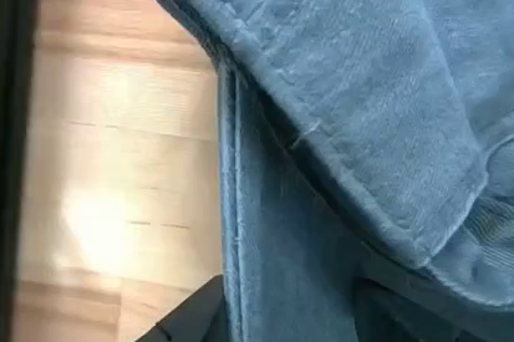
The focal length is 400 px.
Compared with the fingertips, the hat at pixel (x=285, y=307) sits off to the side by 0.4 centimeters to the left.
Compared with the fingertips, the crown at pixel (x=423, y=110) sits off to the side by 2.6 centimeters to the right.
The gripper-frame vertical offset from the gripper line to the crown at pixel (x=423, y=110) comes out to 4.9 centimeters up.
